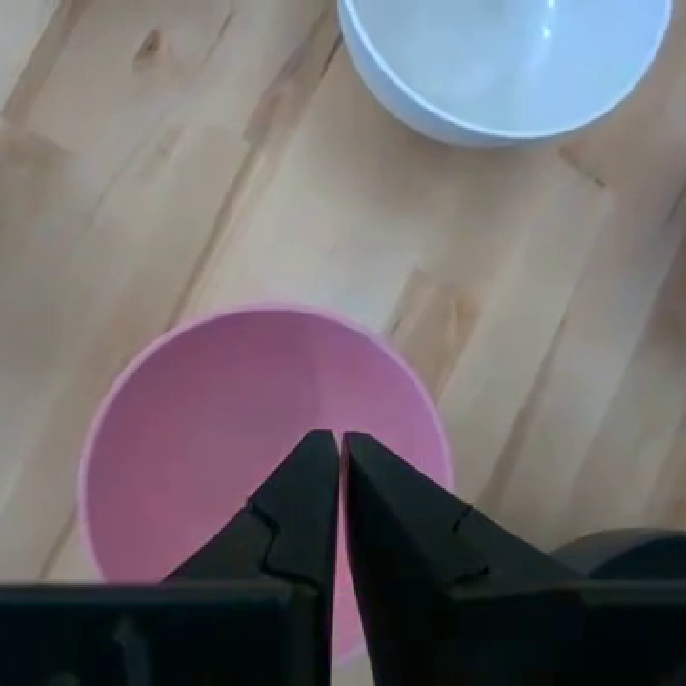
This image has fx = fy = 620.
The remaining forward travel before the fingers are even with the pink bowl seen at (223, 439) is 0.179 m.
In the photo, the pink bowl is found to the left of the gripper.
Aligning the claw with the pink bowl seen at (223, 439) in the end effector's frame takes 0.041 m left and 0.092 m down.
